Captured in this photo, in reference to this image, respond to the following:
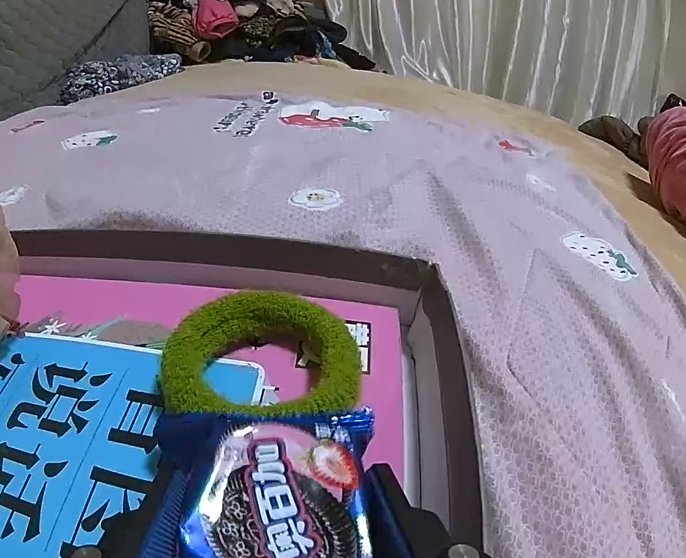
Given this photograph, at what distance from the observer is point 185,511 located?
0.086m

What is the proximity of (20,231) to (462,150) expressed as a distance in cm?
44.0

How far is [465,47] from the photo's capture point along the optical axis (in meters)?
1.971

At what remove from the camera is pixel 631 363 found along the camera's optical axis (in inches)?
7.85

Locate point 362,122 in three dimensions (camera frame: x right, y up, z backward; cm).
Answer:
(2.9, 20.2, -51.5)

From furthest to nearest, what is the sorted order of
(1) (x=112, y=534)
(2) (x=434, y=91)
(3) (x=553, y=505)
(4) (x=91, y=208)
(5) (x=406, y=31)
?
1. (5) (x=406, y=31)
2. (2) (x=434, y=91)
3. (4) (x=91, y=208)
4. (3) (x=553, y=505)
5. (1) (x=112, y=534)

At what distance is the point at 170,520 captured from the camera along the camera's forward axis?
0.080 m

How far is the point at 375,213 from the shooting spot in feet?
0.913

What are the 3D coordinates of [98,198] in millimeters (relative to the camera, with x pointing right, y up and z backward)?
(-177, 68, -272)

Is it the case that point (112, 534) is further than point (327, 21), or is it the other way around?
point (327, 21)

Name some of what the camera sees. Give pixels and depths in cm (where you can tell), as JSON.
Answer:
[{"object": "green ring", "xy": [262, 352]}, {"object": "blue cookie packet", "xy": [282, 524], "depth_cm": 8.9}, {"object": "box wall", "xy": [438, 380], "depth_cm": 16.0}]

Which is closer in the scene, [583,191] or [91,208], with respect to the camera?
[91,208]

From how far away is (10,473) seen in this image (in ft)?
0.349

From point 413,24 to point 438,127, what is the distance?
1.778 metres

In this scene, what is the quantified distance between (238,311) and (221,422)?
0.214ft

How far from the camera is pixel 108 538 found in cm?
6.3

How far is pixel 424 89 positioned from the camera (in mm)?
1015

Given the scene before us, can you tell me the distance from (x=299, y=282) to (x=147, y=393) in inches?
3.52
